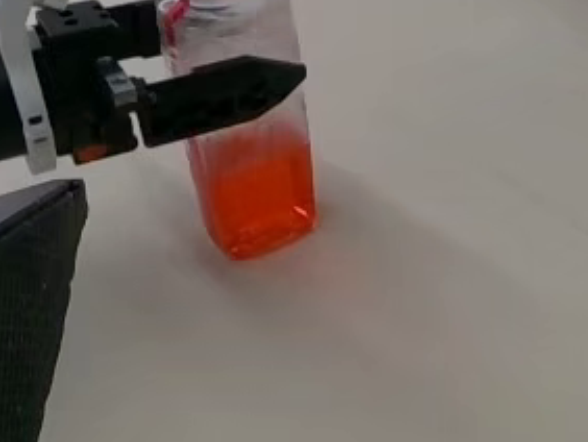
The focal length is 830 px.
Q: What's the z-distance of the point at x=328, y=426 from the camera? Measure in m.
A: Maybe 0.335 meters.
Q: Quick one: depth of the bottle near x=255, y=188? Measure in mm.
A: 398 millimeters.
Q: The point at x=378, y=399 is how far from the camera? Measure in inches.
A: Maybe 13.5 inches.
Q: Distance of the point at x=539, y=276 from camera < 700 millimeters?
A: Yes
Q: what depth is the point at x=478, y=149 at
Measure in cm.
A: Roughly 46.7 centimeters.
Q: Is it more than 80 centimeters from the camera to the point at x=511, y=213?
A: No
